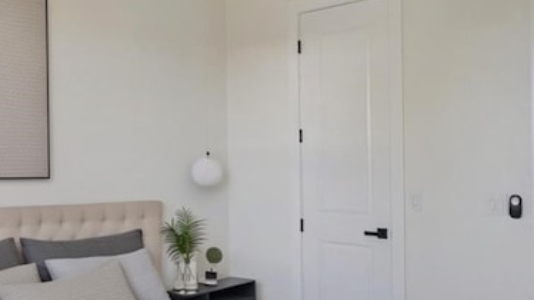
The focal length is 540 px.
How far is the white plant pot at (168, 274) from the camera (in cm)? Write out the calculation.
Edges: (166, 259), (172, 289)
Actual size ≈ 20.2 cm
Size in pixels = sqrt((172 - 166)^2 + (289 - 259)^2) = 31 px
Distance = focal length * actual size / size in pixels = 540 * 20.2 / 31 = 351.9 cm
